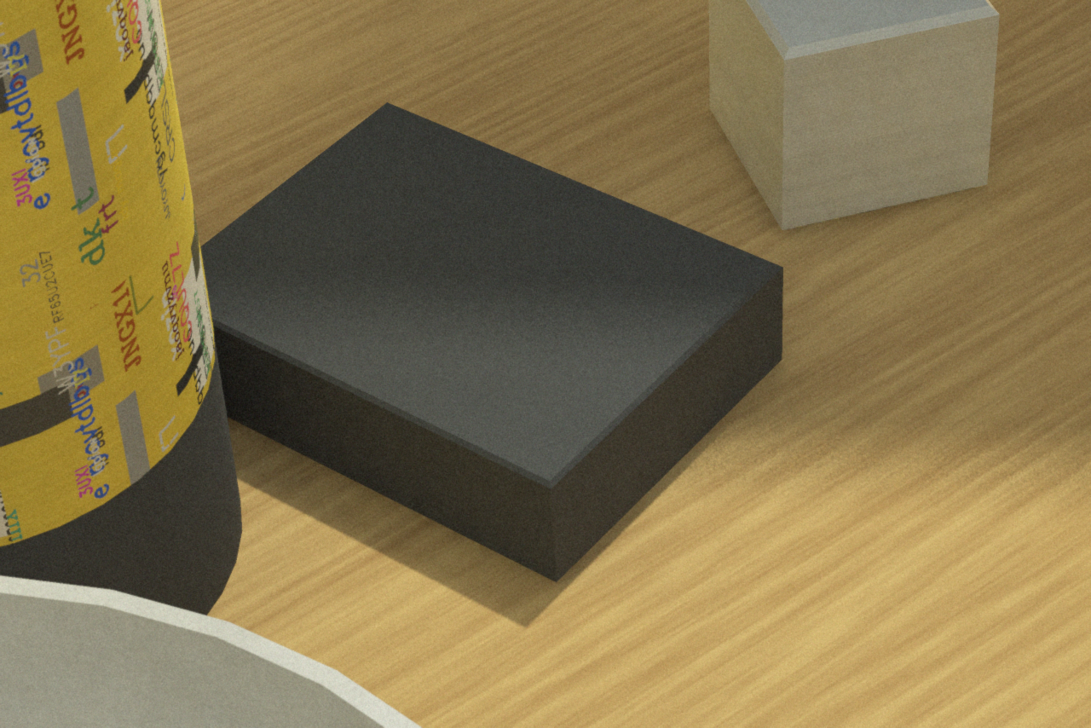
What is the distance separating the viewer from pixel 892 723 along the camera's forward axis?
0.451 metres

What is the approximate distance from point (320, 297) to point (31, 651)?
13.7cm

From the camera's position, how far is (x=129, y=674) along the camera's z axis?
377 millimetres

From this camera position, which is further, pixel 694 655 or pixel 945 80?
pixel 945 80

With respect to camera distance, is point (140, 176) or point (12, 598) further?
point (140, 176)

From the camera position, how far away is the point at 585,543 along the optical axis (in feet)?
1.577

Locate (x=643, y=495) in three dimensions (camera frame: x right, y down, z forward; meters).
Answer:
(0.017, 0.023, 0.492)

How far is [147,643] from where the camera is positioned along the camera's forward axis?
1.220ft

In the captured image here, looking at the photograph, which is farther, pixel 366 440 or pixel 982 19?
pixel 982 19

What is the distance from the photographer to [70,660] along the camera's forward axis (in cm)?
37.8

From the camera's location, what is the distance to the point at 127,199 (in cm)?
41.6

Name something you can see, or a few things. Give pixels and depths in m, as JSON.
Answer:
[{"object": "cube", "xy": [854, 100], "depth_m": 0.531}]

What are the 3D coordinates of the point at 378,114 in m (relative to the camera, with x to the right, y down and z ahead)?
(-0.032, -0.048, 0.544)

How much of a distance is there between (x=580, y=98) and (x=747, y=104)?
0.048 meters

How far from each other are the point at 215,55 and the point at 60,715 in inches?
9.77

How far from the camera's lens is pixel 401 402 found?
0.480 metres

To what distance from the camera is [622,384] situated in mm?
481

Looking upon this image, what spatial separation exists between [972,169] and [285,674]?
0.236 metres
